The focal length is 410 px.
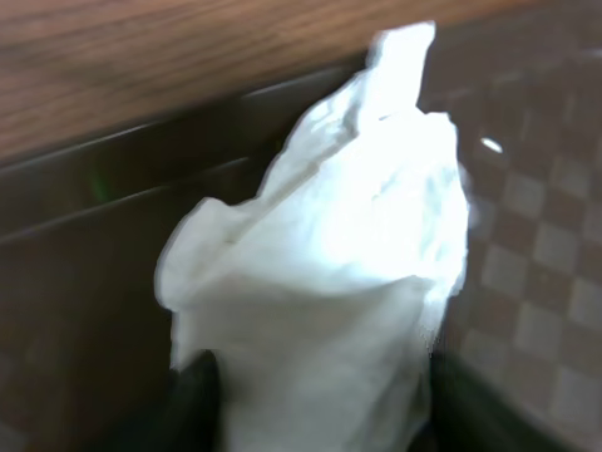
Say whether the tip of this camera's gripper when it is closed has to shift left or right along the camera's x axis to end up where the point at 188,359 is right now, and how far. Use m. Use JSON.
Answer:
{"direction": "left", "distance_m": 0.028}

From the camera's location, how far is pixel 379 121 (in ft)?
0.317

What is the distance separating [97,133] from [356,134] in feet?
0.268

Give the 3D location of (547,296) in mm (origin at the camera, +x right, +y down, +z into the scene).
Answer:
(67, 19, 106)

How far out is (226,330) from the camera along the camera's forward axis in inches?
3.41

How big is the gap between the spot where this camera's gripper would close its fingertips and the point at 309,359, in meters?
0.015

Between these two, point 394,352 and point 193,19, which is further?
point 193,19

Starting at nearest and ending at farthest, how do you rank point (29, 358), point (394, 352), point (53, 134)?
point (394, 352) < point (29, 358) < point (53, 134)

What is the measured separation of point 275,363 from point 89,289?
5.6cm

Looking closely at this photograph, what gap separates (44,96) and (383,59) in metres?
0.106

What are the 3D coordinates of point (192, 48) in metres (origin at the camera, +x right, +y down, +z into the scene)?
(-0.037, -0.060, 0.140)

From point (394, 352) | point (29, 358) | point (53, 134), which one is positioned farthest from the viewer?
point (53, 134)

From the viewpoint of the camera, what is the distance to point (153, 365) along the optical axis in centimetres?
10.1

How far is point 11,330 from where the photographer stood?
0.104 meters

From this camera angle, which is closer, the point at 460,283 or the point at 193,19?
the point at 460,283

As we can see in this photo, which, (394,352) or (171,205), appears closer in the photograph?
(394,352)

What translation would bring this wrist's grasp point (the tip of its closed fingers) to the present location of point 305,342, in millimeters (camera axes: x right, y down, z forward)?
(-4, -10, -12)

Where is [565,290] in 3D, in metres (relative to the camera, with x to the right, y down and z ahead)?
(0.072, 0.018, 0.107)

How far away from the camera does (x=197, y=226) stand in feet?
0.308

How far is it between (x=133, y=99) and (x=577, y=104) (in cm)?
14.4

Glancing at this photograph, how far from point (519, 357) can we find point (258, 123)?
9.6cm

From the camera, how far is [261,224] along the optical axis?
0.289 feet

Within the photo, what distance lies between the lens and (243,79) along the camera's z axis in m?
0.135

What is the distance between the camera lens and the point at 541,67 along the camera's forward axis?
5.21 inches

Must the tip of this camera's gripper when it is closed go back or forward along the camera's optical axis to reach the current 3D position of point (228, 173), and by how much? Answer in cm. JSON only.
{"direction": "forward", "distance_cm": 2.5}

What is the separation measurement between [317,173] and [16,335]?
0.085m

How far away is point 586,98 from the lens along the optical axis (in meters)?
0.128
